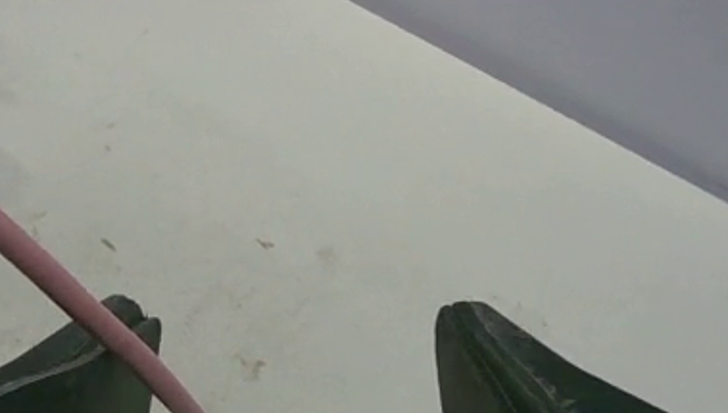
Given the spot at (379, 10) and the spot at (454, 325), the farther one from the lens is the spot at (379, 10).
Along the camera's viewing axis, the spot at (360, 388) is 426 millimetres out.
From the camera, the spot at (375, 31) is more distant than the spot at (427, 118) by 98 millimetres.
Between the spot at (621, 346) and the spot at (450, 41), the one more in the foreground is the spot at (621, 346).
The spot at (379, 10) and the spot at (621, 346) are 413 millimetres apart.
